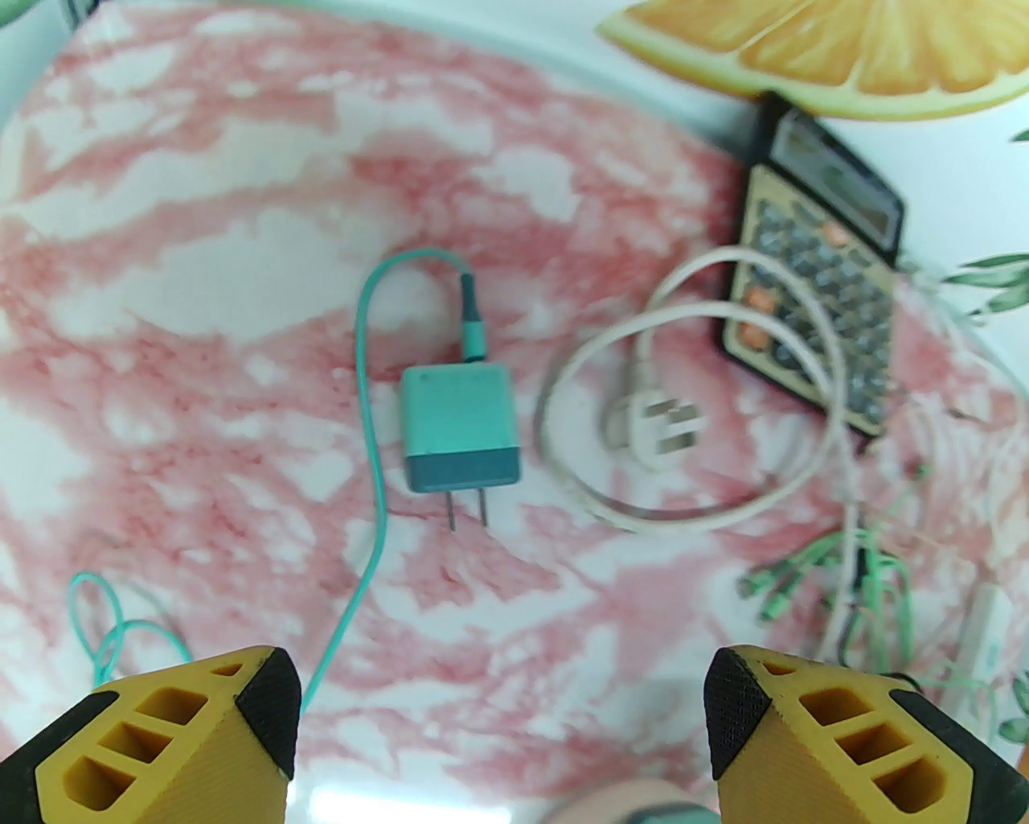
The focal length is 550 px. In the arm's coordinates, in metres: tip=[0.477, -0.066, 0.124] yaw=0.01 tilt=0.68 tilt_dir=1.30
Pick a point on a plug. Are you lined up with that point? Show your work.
Plug: pixel (455, 407)
Where the gripper would land if it went straight down: (403, 581)
Error right in the image ~ 0.016 m
Error up in the image ~ 0.065 m
Image right, in the arm's axes = (cos(yaw), sin(yaw)) = (cos(0.01), sin(0.01)) = (1.000, 0.010)
Image up, in the arm's axes = (-sin(yaw), cos(yaw)) = (-0.010, 1.000)
Move = error right * image right + error up * image up = 0.016 * (1.000, 0.010) + 0.065 * (-0.010, 1.000) = (0.015, 0.065) m
New position = tip + move = (0.477, -0.066) + (0.015, 0.065) = (0.492, -0.001) m
Length of the move = sqrt(0.015**2 + 0.065**2) = 0.067 m
Lined up (within 0.02 m)? 0.067 >= 0.02, so no
